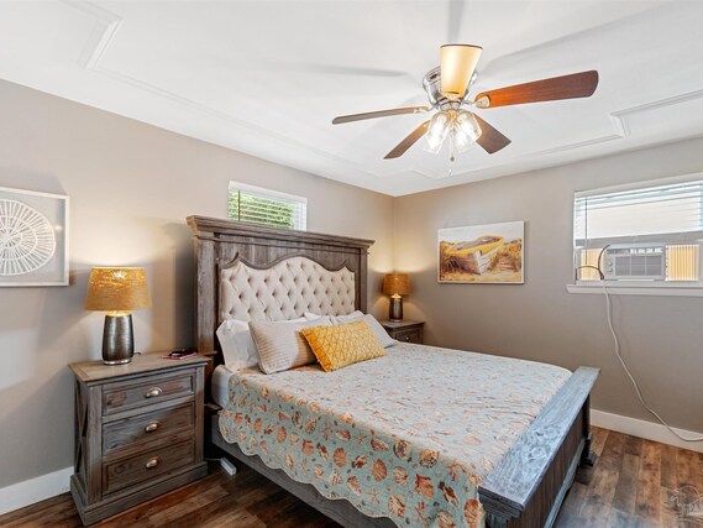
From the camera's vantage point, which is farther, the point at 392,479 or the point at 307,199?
the point at 307,199

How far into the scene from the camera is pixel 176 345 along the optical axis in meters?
2.79

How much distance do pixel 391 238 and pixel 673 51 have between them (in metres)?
3.34

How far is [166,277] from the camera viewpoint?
2752mm

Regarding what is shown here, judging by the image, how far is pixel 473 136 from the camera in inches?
77.7

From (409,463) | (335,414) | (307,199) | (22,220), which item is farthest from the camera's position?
(307,199)

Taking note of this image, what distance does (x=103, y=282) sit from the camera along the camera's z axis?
2.16m

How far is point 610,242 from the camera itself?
3306 millimetres

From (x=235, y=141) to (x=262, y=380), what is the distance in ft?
6.38

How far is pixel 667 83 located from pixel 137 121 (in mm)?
3468

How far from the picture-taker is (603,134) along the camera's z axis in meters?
2.89

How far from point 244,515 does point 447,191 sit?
376 centimetres

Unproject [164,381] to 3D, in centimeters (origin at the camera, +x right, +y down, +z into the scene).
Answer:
(-119, 75, 228)

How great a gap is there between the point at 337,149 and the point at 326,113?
673mm

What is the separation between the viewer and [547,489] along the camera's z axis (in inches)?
67.6

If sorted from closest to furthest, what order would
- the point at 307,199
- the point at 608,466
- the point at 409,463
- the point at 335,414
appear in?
the point at 409,463
the point at 335,414
the point at 608,466
the point at 307,199

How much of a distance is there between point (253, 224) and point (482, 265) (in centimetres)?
253

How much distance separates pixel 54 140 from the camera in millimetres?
2270

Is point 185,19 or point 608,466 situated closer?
point 185,19

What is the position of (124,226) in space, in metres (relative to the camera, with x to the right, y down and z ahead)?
(-1.62, -0.26, 2.54)

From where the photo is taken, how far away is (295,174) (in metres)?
3.72

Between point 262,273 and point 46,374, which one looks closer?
point 46,374

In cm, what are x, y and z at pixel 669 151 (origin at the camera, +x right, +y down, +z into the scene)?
(263, -93, 305)
